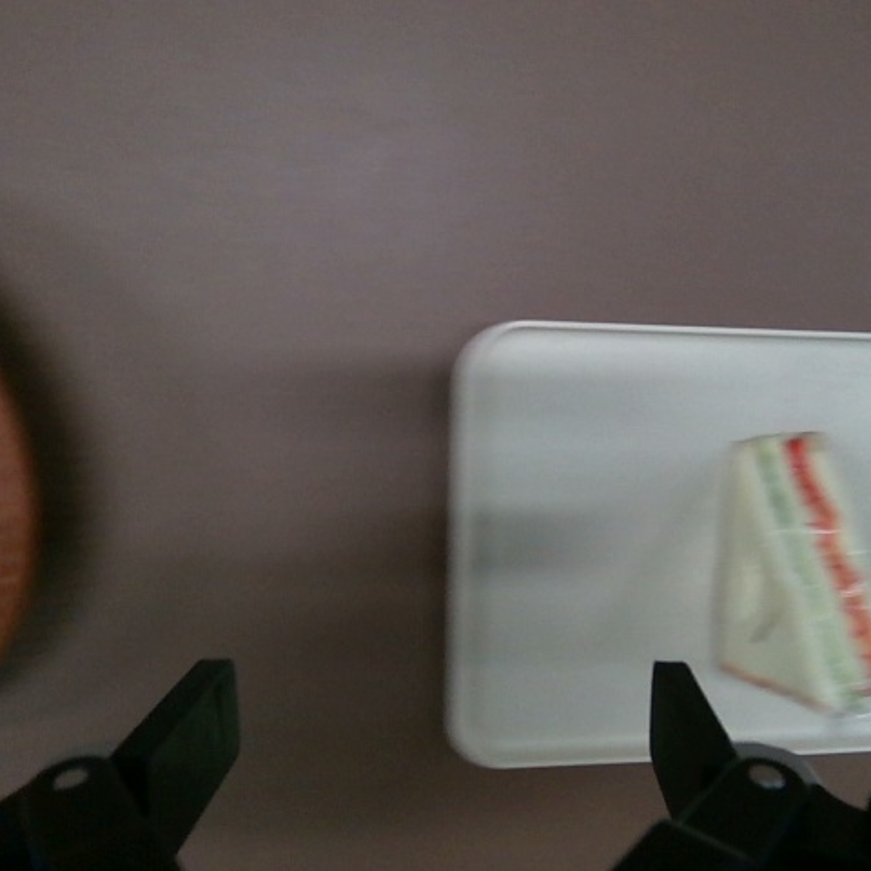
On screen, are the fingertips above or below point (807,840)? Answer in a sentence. In the 2D image, the fingertips are above point (807,840).
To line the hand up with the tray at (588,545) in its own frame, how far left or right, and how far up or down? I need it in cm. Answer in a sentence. It's 6 cm right and 4 cm down in the gripper's frame.
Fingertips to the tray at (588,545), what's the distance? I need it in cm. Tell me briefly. Around 24 cm, I'd say.
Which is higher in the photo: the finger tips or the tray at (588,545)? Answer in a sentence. In the photo, the tray at (588,545) appears higher than the finger tips.
